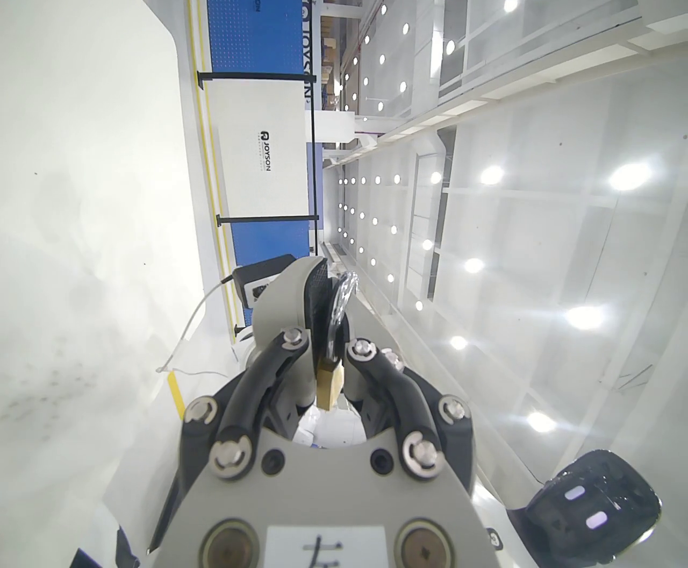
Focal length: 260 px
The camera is 217 mm above the table.
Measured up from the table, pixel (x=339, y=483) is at 227 mm.
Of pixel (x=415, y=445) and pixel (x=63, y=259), pixel (x=415, y=445) is higher.
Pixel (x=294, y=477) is 217 mm above the table.
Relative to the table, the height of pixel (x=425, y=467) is 247 mm.
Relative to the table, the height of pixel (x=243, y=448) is 205 mm.
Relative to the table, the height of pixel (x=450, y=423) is 260 mm.
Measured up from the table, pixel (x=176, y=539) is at 193 mm.
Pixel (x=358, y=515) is 230 mm above the table.
